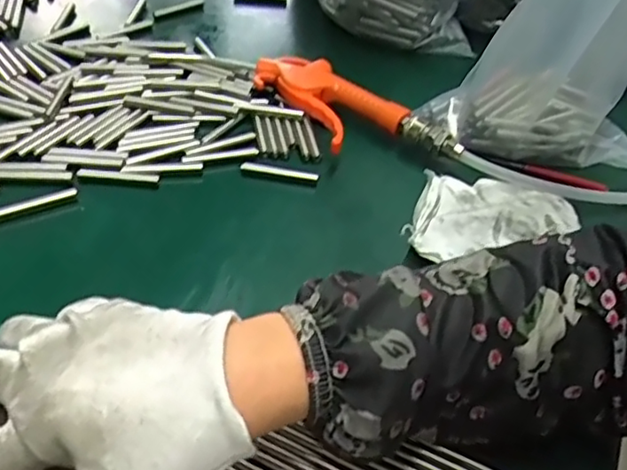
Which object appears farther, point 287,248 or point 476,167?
point 476,167

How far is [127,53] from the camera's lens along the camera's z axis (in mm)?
557

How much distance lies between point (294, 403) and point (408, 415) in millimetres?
48

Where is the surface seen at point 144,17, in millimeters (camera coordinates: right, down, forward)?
(-176, -226, 646)

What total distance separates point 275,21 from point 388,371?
0.521 m

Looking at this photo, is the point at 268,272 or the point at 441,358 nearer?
the point at 441,358

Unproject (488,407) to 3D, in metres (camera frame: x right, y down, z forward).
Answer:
(0.078, 0.077, 0.276)

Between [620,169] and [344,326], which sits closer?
[344,326]

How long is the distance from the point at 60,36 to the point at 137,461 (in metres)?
0.482

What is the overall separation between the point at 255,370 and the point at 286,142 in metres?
0.285

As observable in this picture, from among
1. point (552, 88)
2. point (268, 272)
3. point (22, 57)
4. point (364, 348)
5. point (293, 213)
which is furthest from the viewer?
point (22, 57)

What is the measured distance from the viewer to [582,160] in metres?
0.504

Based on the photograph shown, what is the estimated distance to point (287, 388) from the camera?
0.234 m

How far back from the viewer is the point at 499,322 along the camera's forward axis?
9.90 inches

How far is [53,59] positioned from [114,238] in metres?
0.226

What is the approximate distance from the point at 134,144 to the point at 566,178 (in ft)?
1.109

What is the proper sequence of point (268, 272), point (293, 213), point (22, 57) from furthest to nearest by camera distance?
point (22, 57) > point (293, 213) > point (268, 272)

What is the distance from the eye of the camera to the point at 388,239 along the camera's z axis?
419 mm

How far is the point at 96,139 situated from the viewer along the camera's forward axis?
47.7 centimetres

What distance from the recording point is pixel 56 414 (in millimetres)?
226

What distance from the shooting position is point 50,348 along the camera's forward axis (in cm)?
25.0

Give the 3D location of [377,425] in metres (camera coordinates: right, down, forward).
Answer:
(0.025, 0.075, 0.241)

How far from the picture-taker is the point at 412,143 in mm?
487
